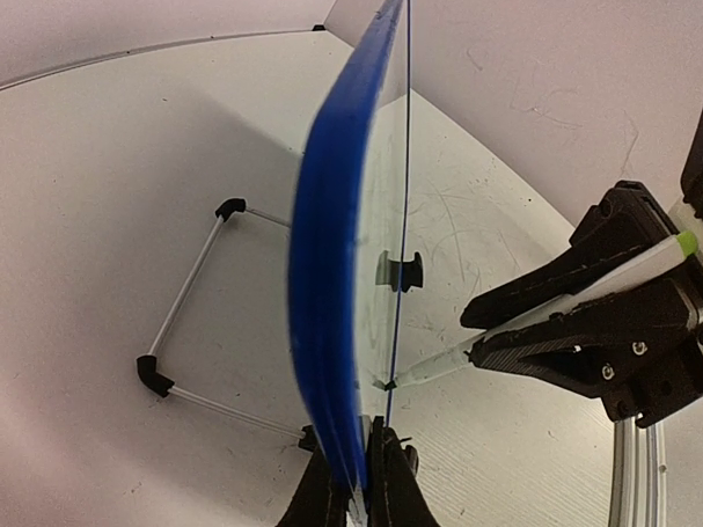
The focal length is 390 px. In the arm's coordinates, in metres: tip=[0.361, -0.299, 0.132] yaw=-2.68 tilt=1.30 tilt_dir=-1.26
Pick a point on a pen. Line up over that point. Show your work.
Pen: at (673, 249)
Going straight down, the gripper lands at: (250, 499)
Error right in the image ≈ 0.091 m
Error up in the image ≈ 0.048 m
Image right, in the arm's axes = (cos(yaw), sin(yaw)) = (cos(-2.68), sin(-2.68)) = (-0.895, -0.445)
Image up, in the arm's axes = (-sin(yaw), cos(yaw)) = (0.445, -0.895)
Move = error right * image right + error up * image up = 0.091 * (-0.895, -0.445) + 0.048 * (0.445, -0.895) = (-0.060, -0.083) m
Goal = tip + move = (0.361, -0.299) + (-0.060, -0.083) = (0.301, -0.382) m
Length of the move = sqrt((-0.060)^2 + (-0.083)^2) = 0.102 m
Lined up already (within 0.02 m)? 0.102 >= 0.02, so no
